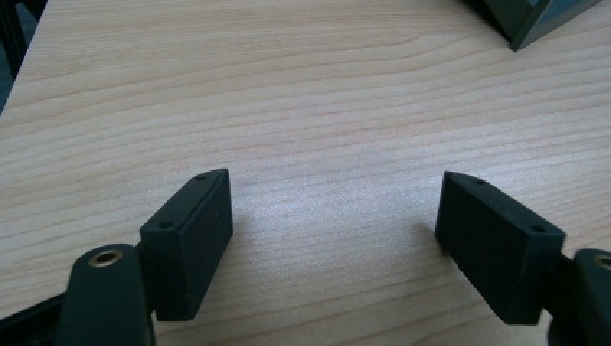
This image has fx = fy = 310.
**Question:** From where the camera is, is the spot at pixel x=123, y=90 the more distant one compared to the spot at pixel x=458, y=250?
1. Yes
2. No
**Answer:** 1

**Question:** What's the camera's distance to the spot at pixel x=466, y=193?
1. 336mm
2. 39mm
3. 164mm
4. 80mm
**Answer:** 4

**Question:** the depth at the basket at x=538, y=19?
1. 199mm
2. 139mm
**Answer:** 2

**Question:** Can you tell how far the spot at pixel x=509, y=91 is from the camera?
1. 345mm
2. 221mm
3. 91mm
4. 142mm
**Answer:** 4

**Question:** Find the depth of the spot at pixel x=13, y=144.
1. 127mm
2. 12mm
3. 58mm
4. 26mm
**Answer:** 1

